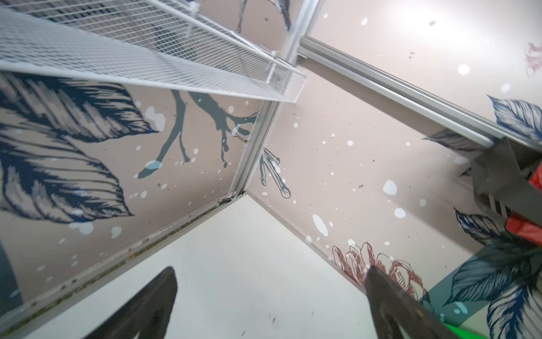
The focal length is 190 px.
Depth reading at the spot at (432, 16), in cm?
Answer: Approx. 35.4 centimeters.
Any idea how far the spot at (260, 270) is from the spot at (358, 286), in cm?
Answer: Approx. 30.2 centimeters.
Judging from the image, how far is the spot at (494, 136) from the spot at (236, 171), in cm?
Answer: Approx. 56.0 centimeters.
